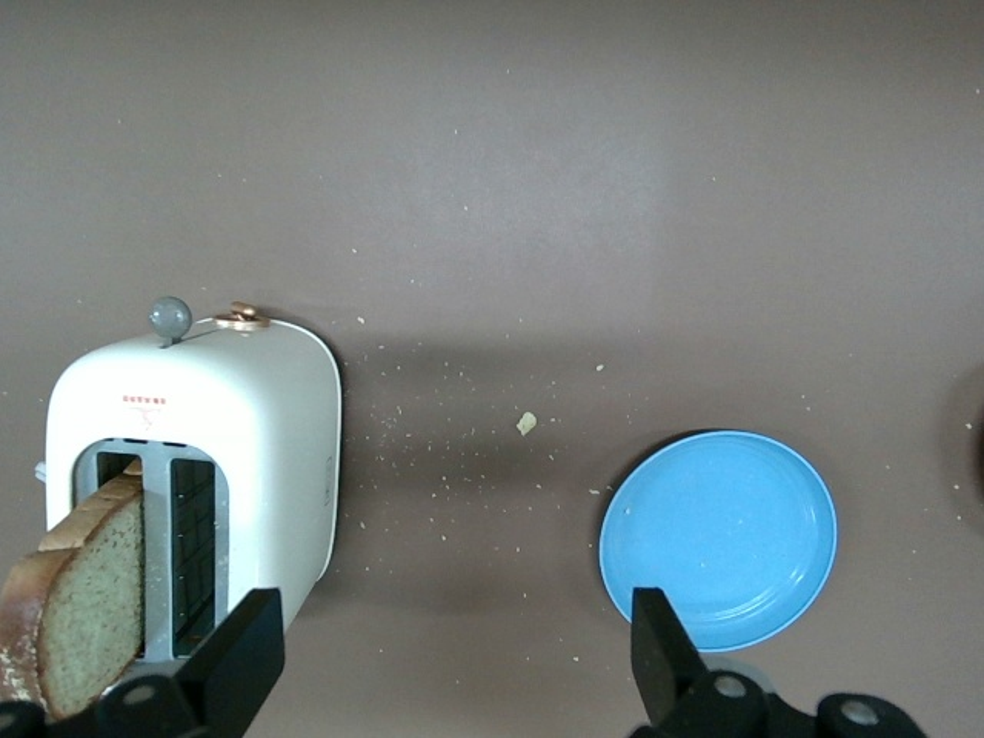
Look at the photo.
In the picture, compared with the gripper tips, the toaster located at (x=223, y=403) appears higher.
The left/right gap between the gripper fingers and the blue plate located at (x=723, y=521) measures 20 cm to the right.
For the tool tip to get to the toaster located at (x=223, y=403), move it 14 cm to the left, 3 cm up and 17 cm forward.
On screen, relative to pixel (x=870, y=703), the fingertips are higher.
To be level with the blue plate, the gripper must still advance 34 cm.
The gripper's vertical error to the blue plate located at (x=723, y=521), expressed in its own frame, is 9 cm down.
